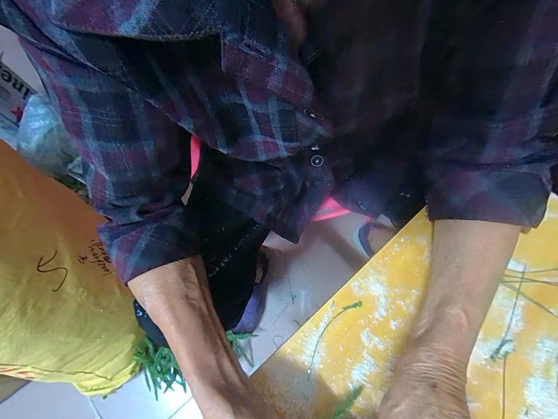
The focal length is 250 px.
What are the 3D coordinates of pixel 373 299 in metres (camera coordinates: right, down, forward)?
(0.096, 0.091, 0.252)

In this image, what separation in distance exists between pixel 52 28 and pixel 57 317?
1.588ft

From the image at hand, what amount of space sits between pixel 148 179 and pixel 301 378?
233 mm

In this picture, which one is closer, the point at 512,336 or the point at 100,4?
the point at 100,4

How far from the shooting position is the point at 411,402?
0.543 feet

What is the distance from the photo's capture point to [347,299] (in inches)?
9.95

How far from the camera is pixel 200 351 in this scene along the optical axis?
0.20m

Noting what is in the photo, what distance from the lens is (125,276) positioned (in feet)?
0.77

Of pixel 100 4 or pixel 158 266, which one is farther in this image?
pixel 158 266

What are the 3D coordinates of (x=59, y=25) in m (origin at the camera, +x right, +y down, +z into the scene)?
(-0.118, -0.099, 0.133)

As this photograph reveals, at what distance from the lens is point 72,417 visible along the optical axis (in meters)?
0.72

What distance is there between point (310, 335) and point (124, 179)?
227 millimetres

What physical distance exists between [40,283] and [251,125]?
0.44m

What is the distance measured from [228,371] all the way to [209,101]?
0.22m

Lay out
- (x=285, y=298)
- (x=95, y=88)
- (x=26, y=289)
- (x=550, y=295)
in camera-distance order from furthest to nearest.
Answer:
1. (x=285, y=298)
2. (x=26, y=289)
3. (x=550, y=295)
4. (x=95, y=88)

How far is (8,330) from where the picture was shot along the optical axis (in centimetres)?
38.0

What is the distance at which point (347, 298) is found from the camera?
0.831 feet

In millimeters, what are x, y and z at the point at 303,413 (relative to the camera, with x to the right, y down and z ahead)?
(22, 180, 218)

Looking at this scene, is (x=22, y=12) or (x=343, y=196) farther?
(x=343, y=196)

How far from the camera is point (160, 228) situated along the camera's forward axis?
256 mm

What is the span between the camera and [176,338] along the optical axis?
0.675 ft

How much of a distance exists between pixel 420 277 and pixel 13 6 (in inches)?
14.06

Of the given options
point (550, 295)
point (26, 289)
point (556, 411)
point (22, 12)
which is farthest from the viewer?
point (26, 289)
